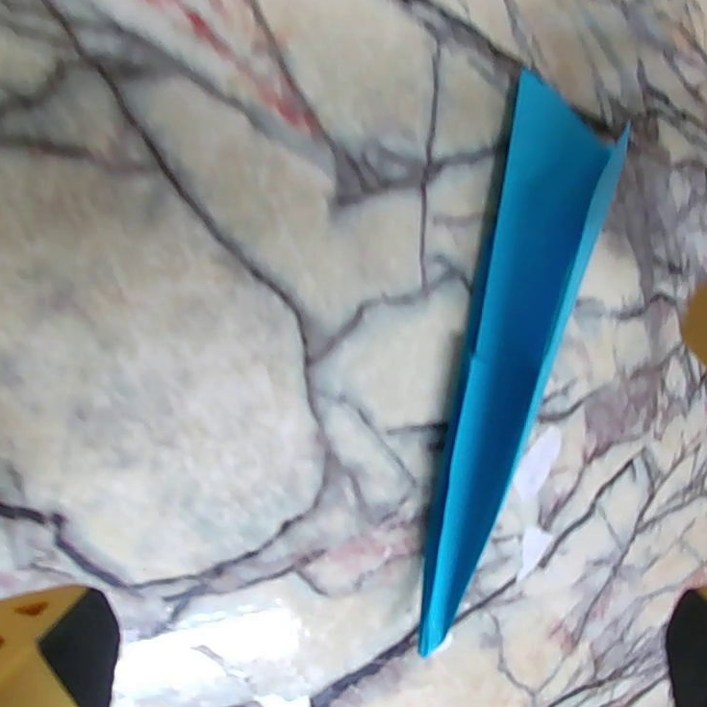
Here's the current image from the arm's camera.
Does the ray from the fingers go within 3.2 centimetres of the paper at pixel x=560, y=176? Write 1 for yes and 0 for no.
0
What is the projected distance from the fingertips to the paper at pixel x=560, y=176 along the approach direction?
160 millimetres
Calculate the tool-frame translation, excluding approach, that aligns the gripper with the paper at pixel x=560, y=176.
73 millimetres to the right and 25 millimetres up
